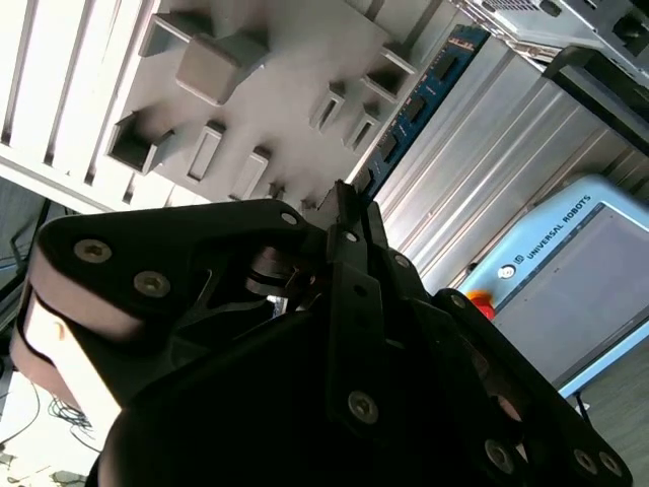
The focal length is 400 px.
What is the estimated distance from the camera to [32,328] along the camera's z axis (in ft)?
0.27

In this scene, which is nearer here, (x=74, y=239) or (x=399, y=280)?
(x=74, y=239)

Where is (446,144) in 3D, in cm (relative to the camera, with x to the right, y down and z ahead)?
(11.7, -9.0, 37.9)

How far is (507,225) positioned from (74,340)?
1.400 feet

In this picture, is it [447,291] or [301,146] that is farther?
[301,146]

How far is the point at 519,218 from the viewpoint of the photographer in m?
0.42

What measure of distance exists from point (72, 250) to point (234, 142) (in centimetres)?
31.4

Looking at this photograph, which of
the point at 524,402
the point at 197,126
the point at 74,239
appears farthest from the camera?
the point at 197,126

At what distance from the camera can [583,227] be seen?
1.281ft

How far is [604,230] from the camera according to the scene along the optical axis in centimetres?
39.3

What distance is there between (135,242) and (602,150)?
43.7 cm

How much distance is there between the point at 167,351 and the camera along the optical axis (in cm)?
7.7

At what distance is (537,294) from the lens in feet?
1.43

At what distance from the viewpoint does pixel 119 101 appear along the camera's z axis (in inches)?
14.19

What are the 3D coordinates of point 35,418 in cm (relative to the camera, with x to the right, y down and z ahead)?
(-123.4, 76.6, 170.6)

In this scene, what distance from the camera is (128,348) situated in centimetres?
7.3

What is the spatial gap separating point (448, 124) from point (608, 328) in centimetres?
32.4

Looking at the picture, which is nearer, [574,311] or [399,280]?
[399,280]

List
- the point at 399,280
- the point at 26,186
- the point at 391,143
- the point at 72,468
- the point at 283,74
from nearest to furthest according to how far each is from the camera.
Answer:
the point at 399,280
the point at 391,143
the point at 283,74
the point at 26,186
the point at 72,468

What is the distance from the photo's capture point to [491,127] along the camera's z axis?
1.216ft

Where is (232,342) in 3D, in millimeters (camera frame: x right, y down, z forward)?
(-17, 20, 77)

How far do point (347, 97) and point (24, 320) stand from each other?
1.033 ft

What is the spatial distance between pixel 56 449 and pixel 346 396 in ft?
7.65
